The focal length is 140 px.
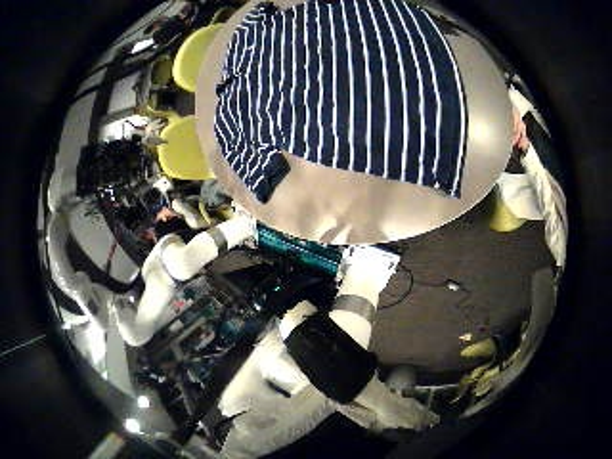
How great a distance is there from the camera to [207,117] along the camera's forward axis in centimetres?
35.7

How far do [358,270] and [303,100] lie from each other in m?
0.386

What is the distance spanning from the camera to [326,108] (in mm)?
202

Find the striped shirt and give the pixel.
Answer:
(354,87)

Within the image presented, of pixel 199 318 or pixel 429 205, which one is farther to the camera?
pixel 199 318

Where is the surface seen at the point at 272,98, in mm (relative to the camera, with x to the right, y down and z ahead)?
(-57, -255, 225)

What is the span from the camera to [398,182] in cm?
20.1

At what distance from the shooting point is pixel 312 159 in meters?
0.258

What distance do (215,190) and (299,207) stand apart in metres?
1.422

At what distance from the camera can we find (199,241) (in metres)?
0.388

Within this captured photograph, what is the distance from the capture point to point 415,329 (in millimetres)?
1088

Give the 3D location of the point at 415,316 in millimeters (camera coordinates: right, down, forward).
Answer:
(1153, 912, 1041)

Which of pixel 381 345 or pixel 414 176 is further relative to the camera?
pixel 381 345

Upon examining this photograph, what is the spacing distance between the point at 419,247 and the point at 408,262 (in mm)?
160

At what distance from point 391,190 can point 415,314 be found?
1.594 m

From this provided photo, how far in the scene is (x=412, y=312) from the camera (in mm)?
1055

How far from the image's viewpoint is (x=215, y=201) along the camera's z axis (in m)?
1.414

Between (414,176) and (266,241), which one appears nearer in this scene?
(414,176)
